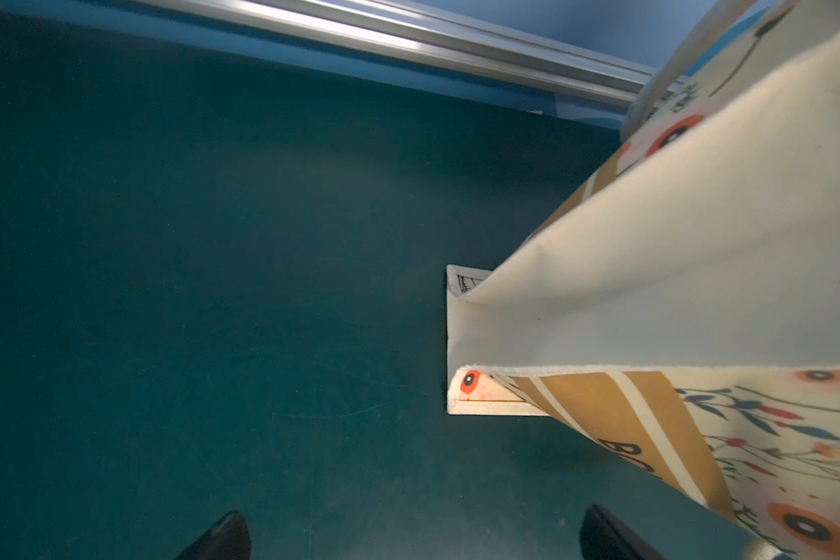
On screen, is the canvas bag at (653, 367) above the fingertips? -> Yes.
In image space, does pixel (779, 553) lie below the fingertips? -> Yes.
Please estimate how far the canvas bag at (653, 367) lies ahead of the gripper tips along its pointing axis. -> Roughly 7.2 centimeters ahead of the tips.
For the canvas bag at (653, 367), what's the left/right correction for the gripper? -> My estimate is 11.6 centimeters to the right.
